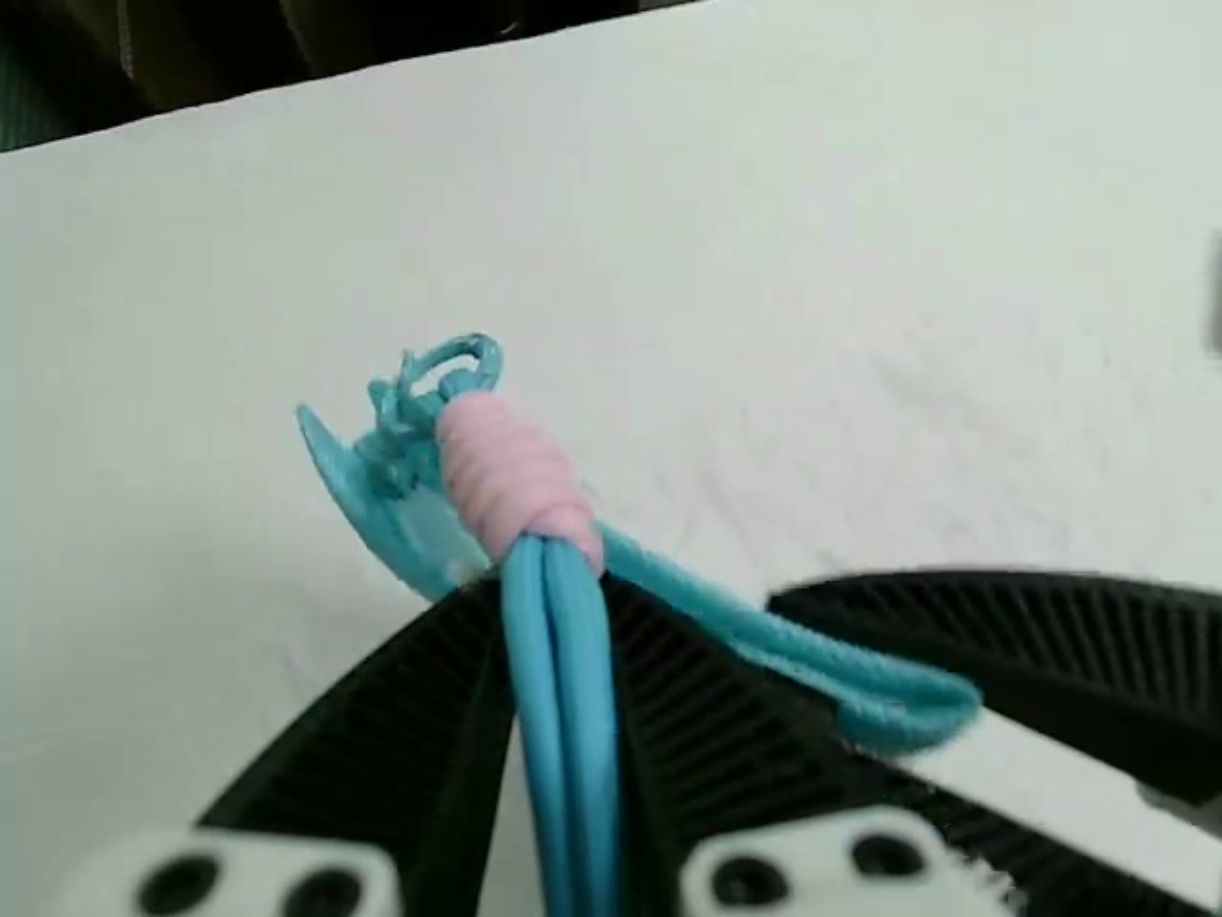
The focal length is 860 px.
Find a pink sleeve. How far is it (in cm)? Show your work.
Position in the image: (510, 480)
Endpoints: (466, 526), (566, 459)
Size in pixels = √((566 − 466)² + (526 − 459)²) = 120 px
True size ≈ 1.8 cm
Distance from the camera = focal length × true size / size in pixels = 860 × 1.8 / 120 = 12.9 cm
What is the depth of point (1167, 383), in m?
0.39
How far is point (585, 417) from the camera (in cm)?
40.5
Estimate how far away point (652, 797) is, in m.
0.09
